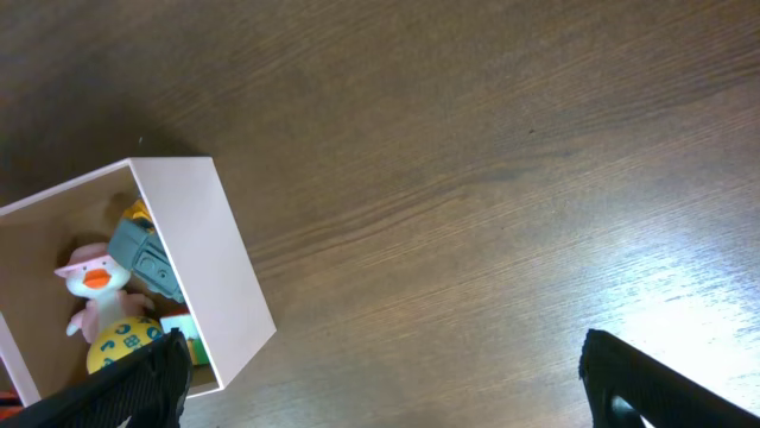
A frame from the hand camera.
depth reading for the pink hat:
36.7 cm
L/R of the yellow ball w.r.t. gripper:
left
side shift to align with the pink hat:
left: 27.7 cm
